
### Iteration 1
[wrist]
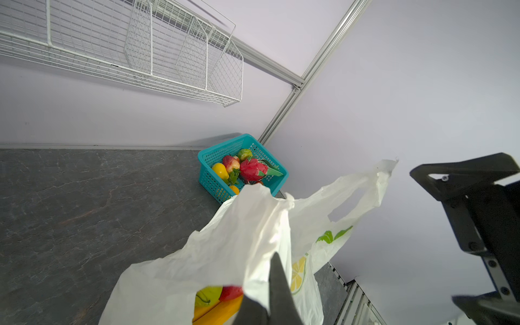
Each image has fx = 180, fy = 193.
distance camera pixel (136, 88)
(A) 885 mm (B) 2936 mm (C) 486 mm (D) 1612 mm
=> C
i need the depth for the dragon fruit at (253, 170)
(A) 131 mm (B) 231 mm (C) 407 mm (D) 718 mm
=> D
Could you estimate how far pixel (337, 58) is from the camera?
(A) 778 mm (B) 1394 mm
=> A
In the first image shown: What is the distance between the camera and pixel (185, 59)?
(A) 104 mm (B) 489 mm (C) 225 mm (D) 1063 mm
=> B

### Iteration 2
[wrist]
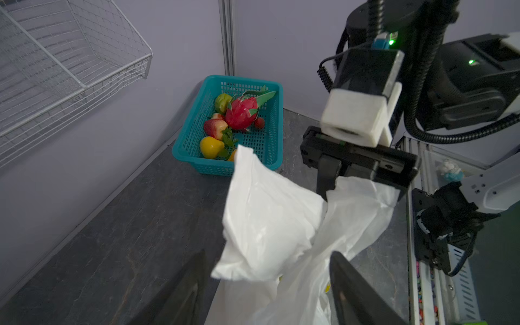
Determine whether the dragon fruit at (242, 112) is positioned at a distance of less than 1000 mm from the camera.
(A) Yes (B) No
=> A
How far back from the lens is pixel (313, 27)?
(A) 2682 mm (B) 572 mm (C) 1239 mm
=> B
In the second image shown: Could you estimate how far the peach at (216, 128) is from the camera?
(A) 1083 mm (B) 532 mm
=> B
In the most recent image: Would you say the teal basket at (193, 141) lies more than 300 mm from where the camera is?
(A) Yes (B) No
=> A
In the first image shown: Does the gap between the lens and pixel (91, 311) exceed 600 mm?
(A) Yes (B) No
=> B
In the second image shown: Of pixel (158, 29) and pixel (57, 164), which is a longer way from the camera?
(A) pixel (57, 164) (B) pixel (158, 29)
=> B
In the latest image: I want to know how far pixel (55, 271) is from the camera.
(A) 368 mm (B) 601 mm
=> A
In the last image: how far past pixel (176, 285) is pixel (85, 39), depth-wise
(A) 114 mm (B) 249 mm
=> B
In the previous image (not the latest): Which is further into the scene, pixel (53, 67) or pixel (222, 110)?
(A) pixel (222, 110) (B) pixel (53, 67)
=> A
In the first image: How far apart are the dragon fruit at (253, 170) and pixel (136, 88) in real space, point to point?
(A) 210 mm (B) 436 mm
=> B
